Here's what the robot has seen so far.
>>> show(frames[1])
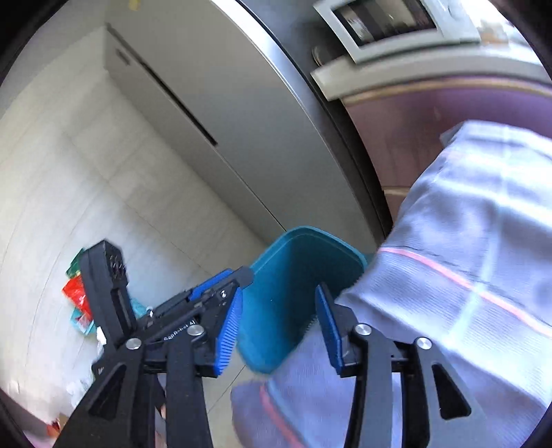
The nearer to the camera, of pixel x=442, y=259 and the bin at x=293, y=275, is pixel x=442, y=259.
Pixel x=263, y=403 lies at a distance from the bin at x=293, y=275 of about 11 in.
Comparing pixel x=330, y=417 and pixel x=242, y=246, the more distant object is pixel x=242, y=246.
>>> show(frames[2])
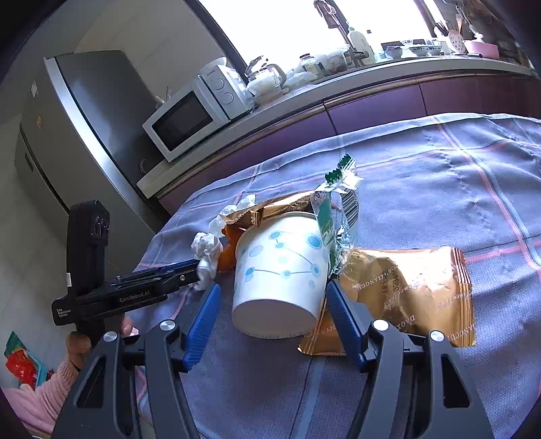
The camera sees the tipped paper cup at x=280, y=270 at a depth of 5 in.
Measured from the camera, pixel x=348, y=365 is 4 in away.
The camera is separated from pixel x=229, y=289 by 8 in.
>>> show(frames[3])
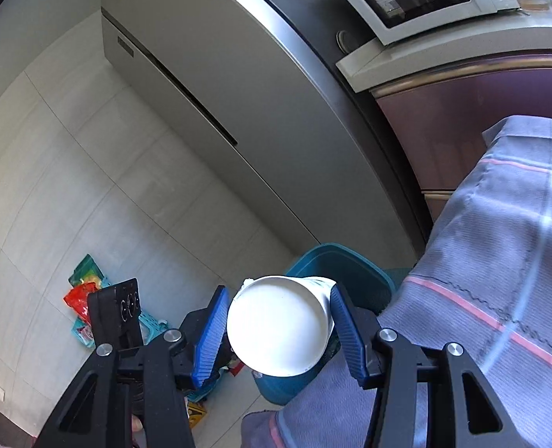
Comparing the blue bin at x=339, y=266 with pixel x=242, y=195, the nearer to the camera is the blue bin at x=339, y=266.
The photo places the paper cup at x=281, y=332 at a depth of 4 in.
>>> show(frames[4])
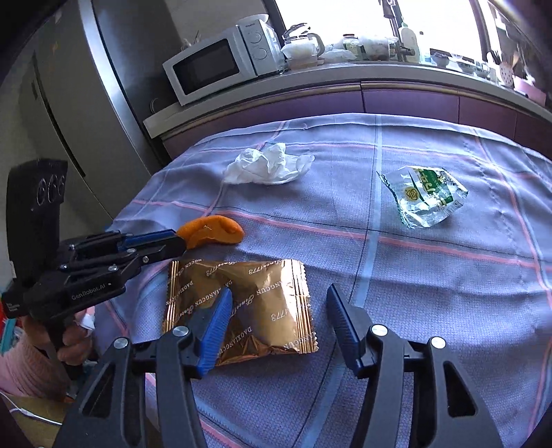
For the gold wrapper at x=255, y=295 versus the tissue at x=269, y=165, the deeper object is the tissue.
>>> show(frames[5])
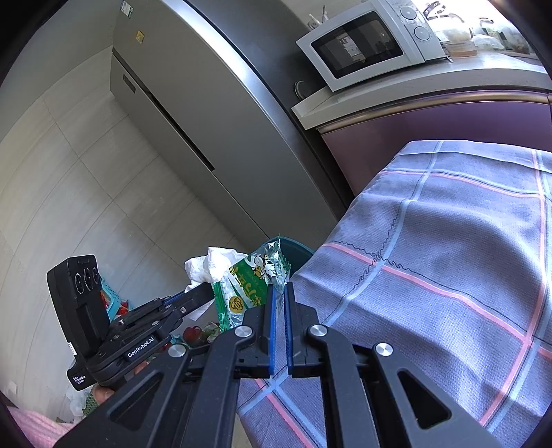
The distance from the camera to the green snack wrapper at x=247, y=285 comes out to 6 in.
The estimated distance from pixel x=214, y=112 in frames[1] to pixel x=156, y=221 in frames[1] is 27 in.
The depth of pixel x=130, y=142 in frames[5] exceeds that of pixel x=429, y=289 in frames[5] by 33 in.
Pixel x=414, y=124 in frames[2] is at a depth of 9 in.
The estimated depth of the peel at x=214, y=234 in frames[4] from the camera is 7 in.
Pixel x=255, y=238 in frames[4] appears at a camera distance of 7 in.
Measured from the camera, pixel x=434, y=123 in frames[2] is 8 in away.
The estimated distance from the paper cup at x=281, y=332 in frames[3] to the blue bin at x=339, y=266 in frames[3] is 10 in.
